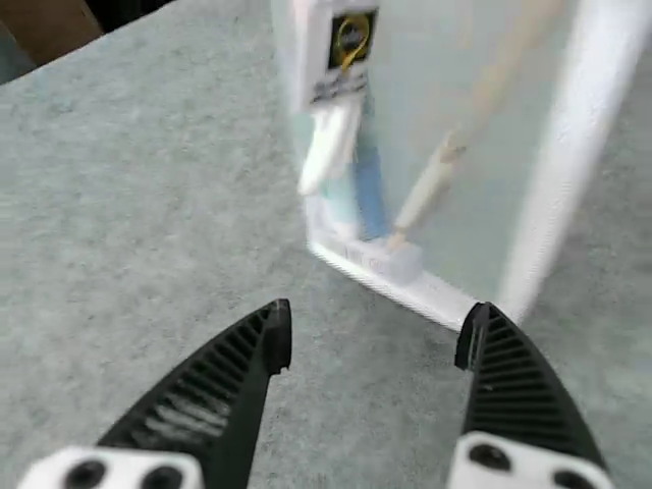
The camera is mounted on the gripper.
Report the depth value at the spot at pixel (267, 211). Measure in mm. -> 293 mm.
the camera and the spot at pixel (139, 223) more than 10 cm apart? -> Yes.
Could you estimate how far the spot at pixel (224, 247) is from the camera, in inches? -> 11.2 in.
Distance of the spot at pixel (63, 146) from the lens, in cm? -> 35.4 cm.
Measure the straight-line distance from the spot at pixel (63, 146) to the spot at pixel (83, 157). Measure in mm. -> 24 mm.
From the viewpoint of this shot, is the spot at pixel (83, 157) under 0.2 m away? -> No.
